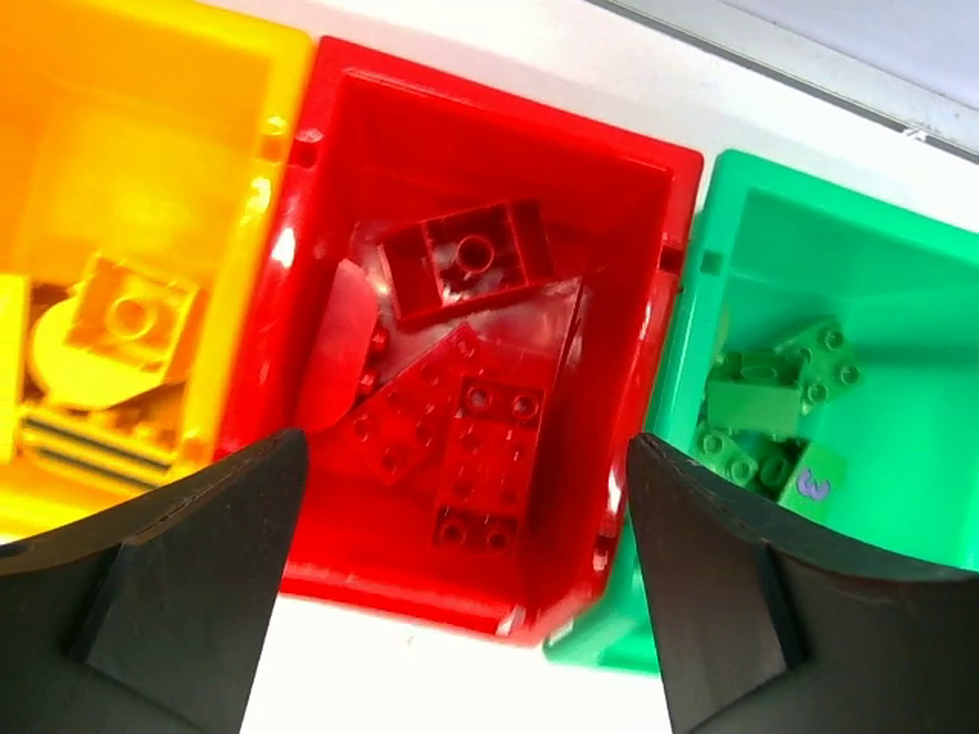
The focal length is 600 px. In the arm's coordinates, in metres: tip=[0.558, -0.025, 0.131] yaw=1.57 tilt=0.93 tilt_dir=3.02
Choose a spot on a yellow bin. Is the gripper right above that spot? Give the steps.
Yellow bin: at (147, 113)
Going straight down, the gripper lands at: (435, 427)
Offset right in the picture ≈ -0.109 m
Offset up in the picture ≈ 0.118 m
Picture right, in the arm's axes = (cos(yaw), sin(yaw)) = (cos(1.57), sin(1.57)) = (0.001, 1.000)
Picture up, in the arm's axes = (-sin(yaw), cos(yaw)) = (-1.000, 0.001)
Move = offset right × picture right + offset up × picture up = -0.109 × (0.001, 1.000) + 0.118 × (-1.000, 0.001) = (-0.118, -0.109) m
Goal = tip + move = (0.558, -0.025) + (-0.118, -0.109) = (0.440, -0.134) m
Length of the move = √((-0.118)² + (-0.109)²) = 0.161 m
Lined up (within 0.02 m)? 0.161 ≥ 0.02, so no
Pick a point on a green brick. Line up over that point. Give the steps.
Green brick: at (831, 370)
Going straight down, the gripper lands at: (435, 427)
Offset right in the picture ≈ 0.155 m
Offset up in the picture ≈ 0.023 m
Picture right, in the arm's axes = (cos(yaw), sin(yaw)) = (cos(1.57), sin(1.57)) = (0.001, 1.000)
Picture up, in the arm's axes = (-sin(yaw), cos(yaw)) = (-1.000, 0.001)
Move = offset right × picture right + offset up × picture up = 0.155 × (0.001, 1.000) + 0.023 × (-1.000, 0.001) = (-0.023, 0.155) m
Goal = tip + move = (0.558, -0.025) + (-0.023, 0.155) = (0.535, 0.130) m
Length of the move = √((-0.023)² + 0.155²) = 0.157 m
Lined up already (within 0.02 m)? 0.157 ≥ 0.02, so no
